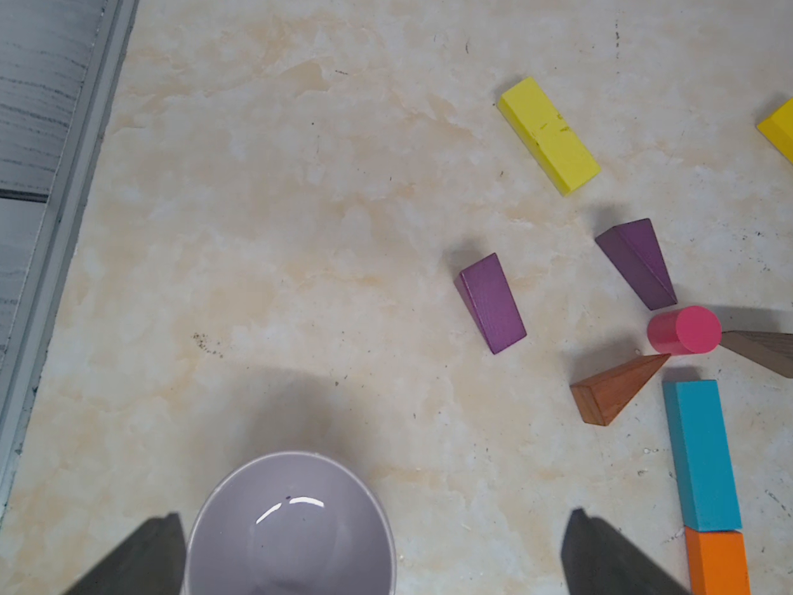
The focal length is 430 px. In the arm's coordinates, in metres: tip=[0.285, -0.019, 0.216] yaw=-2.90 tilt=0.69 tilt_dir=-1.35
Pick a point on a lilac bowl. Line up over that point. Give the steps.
Lilac bowl: at (292, 551)
Spot straight below the gripper: (359, 434)
Offset right in the image ~ -0.044 m
Offset up in the image ~ -0.067 m
Image right, in the arm's axes = (cos(yaw), sin(yaw)) = (cos(-2.90), sin(-2.90)) = (-0.971, -0.239)
Image up, in the arm's axes = (-sin(yaw), cos(yaw)) = (0.239, -0.971)
Move = offset right * image right + offset up * image up = -0.044 * (-0.971, -0.239) + (-0.067) * (0.239, -0.971) = (0.027, 0.076) m
Target = tip + move = (0.285, -0.019) + (0.027, 0.076) = (0.312, 0.057) m
Length of the move = sqrt(0.027**2 + 0.076**2) = 0.081 m
Lined up to begin with (within 0.02 m)? 0.081 >= 0.02, so no
